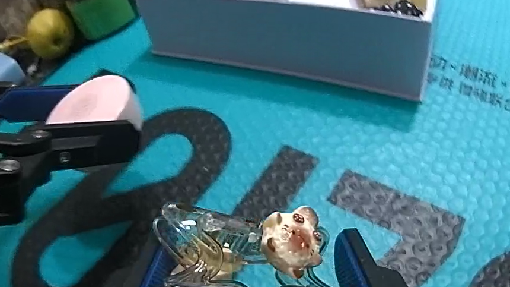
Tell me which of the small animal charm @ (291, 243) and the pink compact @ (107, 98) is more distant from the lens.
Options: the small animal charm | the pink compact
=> the pink compact
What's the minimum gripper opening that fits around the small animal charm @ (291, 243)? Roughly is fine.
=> 2 centimetres.
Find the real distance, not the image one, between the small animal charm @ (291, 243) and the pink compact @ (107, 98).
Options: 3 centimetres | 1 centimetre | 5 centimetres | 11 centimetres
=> 11 centimetres
